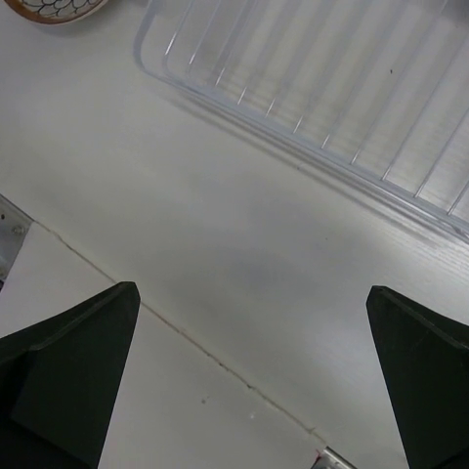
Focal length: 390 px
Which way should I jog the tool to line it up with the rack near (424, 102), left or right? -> right
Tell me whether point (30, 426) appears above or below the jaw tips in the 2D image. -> below
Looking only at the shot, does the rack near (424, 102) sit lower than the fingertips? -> no
